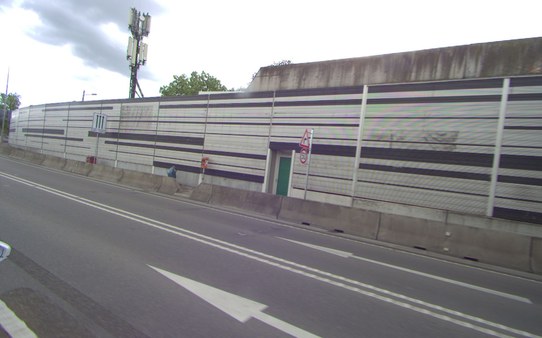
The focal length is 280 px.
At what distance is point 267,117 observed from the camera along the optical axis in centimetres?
1252

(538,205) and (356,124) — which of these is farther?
(356,124)

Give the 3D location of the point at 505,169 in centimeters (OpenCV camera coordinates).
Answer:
(684, -20, 815)

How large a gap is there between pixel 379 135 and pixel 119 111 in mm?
16859

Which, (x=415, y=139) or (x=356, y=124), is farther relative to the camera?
(x=356, y=124)

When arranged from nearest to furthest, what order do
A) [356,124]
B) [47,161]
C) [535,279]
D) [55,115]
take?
[535,279] → [356,124] → [47,161] → [55,115]

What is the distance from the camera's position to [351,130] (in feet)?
34.3

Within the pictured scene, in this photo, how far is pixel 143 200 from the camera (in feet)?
35.0

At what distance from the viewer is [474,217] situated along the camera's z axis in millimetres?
8460

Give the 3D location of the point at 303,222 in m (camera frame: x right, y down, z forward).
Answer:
(1.07, 1.53, 9.72)

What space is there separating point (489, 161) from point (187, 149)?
13.0 m

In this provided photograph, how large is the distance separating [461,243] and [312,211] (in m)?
4.33

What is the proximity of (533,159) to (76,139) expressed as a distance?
1043 inches

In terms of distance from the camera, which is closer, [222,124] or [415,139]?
[415,139]

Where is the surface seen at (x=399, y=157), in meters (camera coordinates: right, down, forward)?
(4.38, -0.62, 9.63)

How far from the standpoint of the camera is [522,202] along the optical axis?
7933 millimetres

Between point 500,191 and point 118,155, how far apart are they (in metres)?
19.9

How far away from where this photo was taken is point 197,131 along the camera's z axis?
14753 mm

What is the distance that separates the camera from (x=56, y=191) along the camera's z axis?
10.1 metres

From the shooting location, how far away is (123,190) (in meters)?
13.2

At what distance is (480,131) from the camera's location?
8.49m

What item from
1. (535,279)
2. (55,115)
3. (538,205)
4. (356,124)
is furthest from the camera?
(55,115)

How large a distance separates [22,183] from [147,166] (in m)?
6.45
